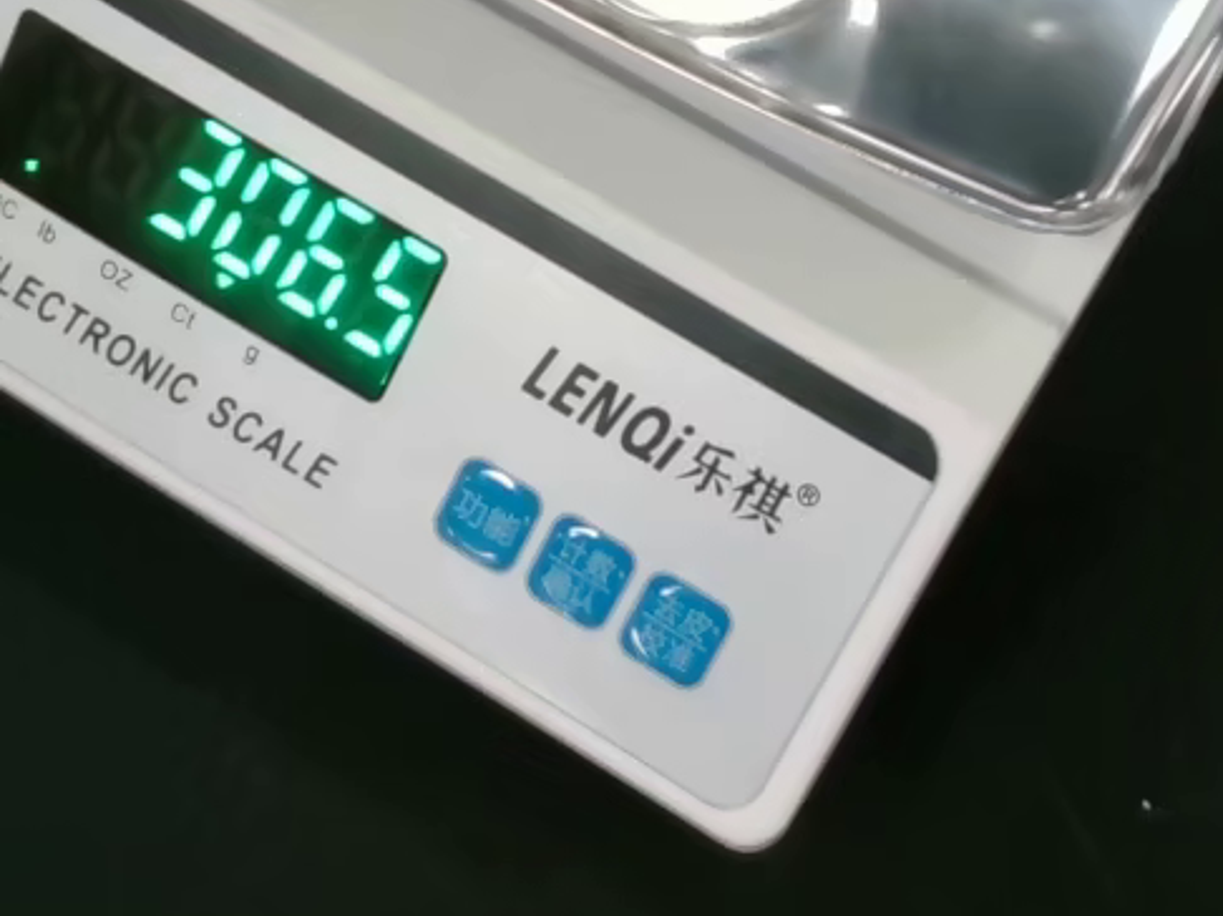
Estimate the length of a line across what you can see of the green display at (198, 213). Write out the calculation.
Physical span ≈ 2.5 cm
Edges: (162, 276), (243, 137)
Span in pixels = √((243 − 162)² + (276 − 137)²) = 161 px
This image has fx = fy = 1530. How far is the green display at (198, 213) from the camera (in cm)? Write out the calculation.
Depth = focal length × physical span / span in pixels = 1530 × 2.5 / 161 = 23.8 cm
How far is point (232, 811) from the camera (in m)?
0.25
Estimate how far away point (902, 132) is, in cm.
20.9
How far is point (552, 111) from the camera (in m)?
0.22
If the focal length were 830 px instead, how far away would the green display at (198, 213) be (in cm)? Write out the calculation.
Depth = focal length × physical span / span in pixels = 830 × 2.5 / 161 = 12.9 cm
